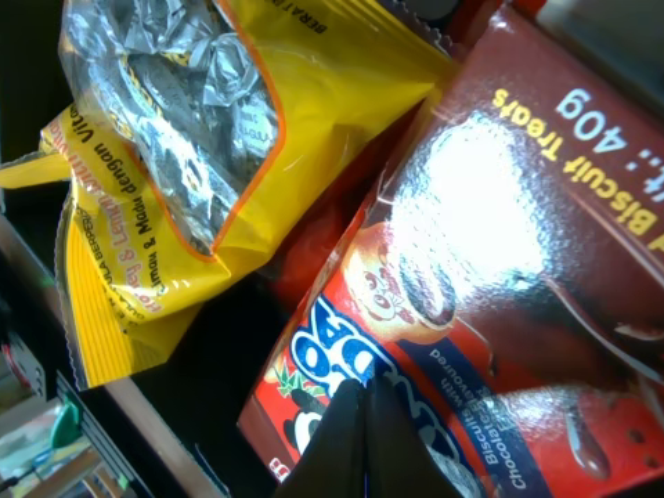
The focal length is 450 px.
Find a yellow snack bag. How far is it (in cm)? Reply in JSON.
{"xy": [248, 130], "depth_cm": 9.7}
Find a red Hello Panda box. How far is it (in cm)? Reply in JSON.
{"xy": [562, 284], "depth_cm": 6.3}
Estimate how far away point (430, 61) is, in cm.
8.9
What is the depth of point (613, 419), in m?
0.064
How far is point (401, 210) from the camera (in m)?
0.077
